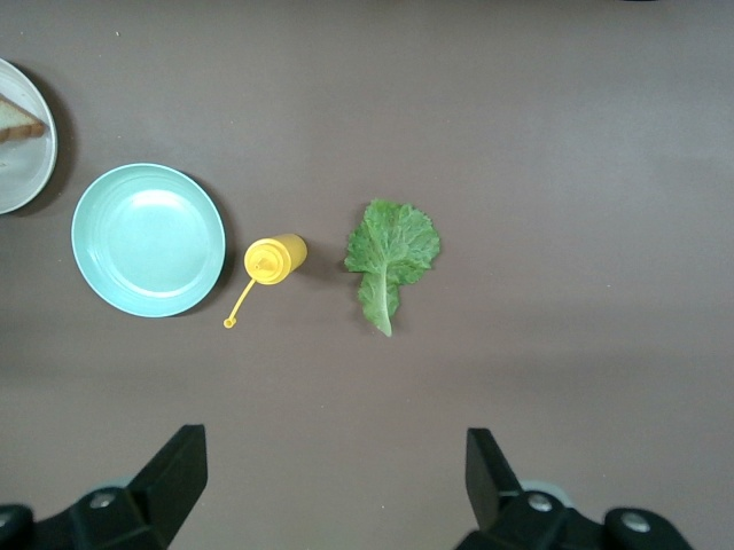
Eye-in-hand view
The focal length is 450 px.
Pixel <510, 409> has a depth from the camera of 63 cm.
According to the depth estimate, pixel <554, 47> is 55 cm from the camera.
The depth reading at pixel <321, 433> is 63 cm.
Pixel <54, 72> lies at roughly 56 cm from the camera.
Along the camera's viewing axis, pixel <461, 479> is 64 cm out.
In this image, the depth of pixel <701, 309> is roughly 60 cm.
